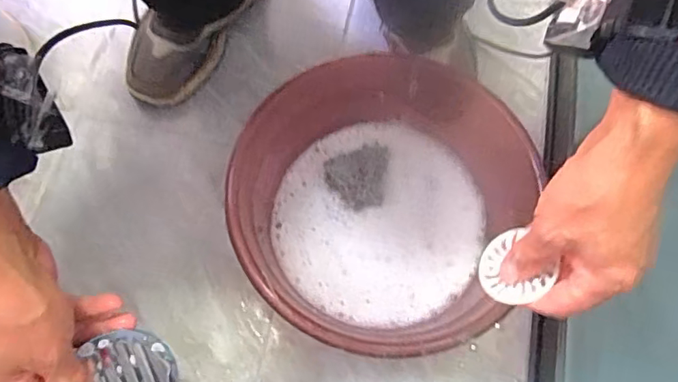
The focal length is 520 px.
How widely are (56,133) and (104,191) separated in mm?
296

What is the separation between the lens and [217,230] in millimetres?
611

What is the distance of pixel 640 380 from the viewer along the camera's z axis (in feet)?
1.50

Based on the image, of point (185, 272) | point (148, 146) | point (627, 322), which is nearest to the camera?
point (627, 322)

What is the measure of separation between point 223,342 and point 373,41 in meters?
0.44

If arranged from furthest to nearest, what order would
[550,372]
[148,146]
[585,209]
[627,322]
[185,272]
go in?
[148,146], [185,272], [550,372], [627,322], [585,209]

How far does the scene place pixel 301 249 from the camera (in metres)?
0.59

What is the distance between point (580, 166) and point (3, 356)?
14.96 inches

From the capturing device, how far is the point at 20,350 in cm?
34.3

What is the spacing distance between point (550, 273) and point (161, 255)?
16.78 inches

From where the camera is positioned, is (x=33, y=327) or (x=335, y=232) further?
(x=335, y=232)

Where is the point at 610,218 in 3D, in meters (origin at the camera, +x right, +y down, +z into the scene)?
(0.158, 0.016, 0.306)

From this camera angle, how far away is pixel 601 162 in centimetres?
30.2

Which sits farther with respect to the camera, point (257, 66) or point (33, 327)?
point (257, 66)

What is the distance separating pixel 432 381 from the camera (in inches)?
22.13

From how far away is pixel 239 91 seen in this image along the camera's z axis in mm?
671

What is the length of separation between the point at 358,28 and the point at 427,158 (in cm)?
22.8

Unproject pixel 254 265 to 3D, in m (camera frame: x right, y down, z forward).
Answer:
(-0.080, 0.070, 0.492)

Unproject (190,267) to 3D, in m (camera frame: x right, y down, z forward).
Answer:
(-0.170, 0.087, 0.599)

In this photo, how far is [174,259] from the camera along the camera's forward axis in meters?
0.60

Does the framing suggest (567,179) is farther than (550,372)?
No

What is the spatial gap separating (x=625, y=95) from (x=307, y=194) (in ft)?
1.25

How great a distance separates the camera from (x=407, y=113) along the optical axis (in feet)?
2.12
